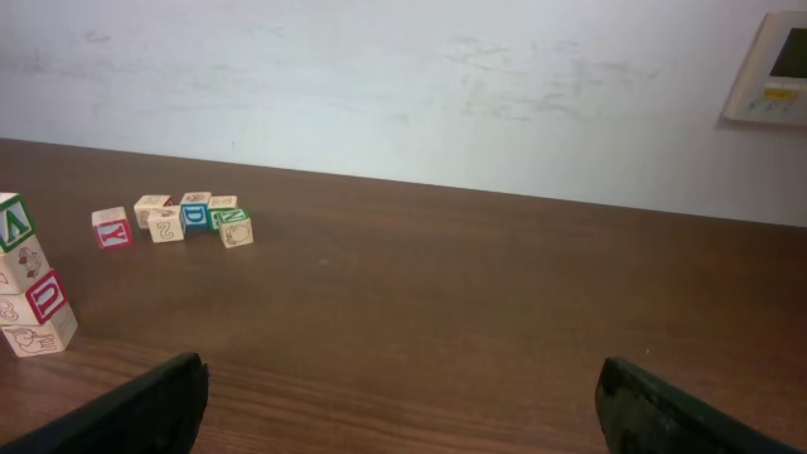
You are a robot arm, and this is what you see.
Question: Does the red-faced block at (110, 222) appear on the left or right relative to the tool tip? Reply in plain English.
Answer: Relative to the end effector, the red-faced block at (110, 222) falls on the left.

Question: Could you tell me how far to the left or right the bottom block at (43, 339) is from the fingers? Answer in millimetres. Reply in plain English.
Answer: Relative to the jaws, the side-to-side position of the bottom block at (43, 339) is 265 mm to the left.

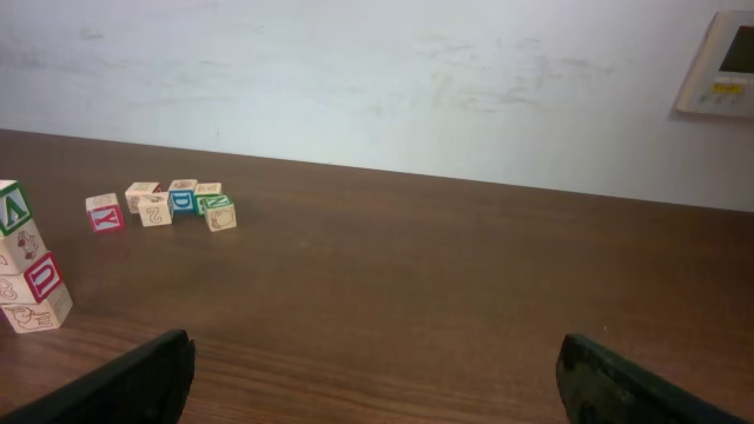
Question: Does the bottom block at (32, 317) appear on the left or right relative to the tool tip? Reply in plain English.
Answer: Relative to the end effector, the bottom block at (32, 317) falls on the left.

